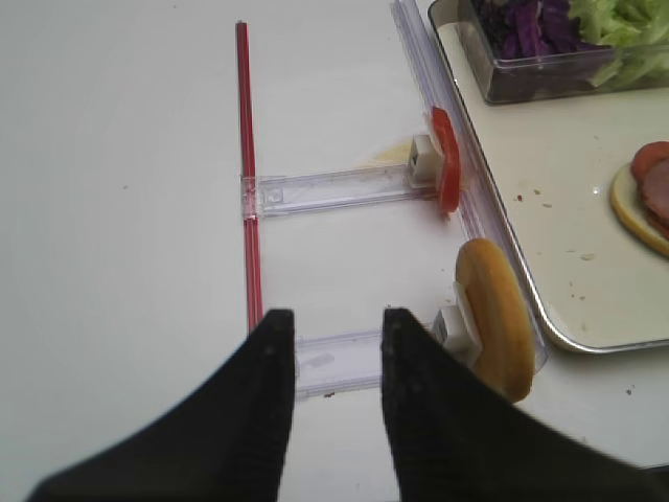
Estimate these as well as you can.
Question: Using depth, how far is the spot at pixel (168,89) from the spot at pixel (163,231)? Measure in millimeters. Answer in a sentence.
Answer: I'd say 160 mm.

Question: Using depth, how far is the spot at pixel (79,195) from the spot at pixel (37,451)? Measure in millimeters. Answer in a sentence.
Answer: I'd say 193 mm.

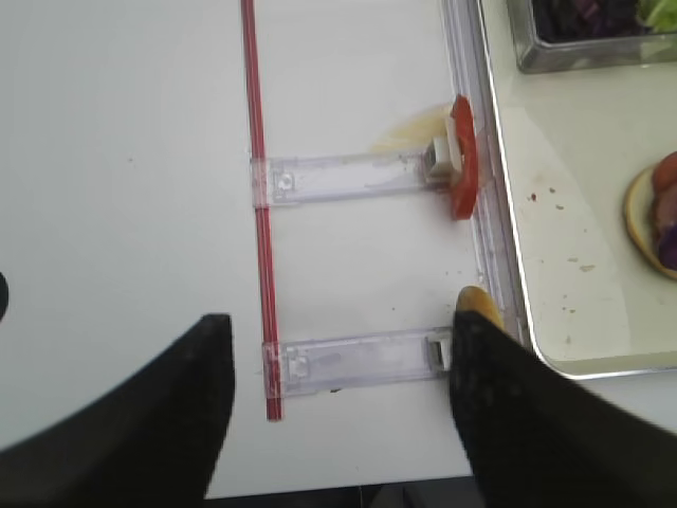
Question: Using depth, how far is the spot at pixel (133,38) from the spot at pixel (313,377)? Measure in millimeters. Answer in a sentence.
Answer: I'd say 306 mm.

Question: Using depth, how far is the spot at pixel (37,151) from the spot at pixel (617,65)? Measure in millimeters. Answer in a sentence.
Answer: I'd say 464 mm.

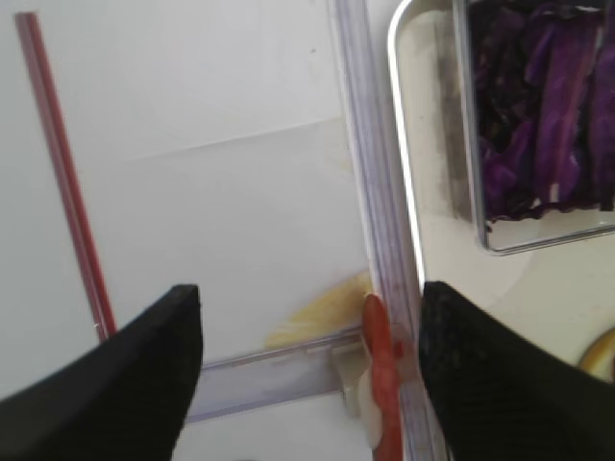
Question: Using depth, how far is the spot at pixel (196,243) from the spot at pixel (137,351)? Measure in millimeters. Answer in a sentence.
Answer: I'd say 194 mm.

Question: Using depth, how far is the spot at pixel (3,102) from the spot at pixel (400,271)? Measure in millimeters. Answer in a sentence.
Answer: I'd say 240 mm.

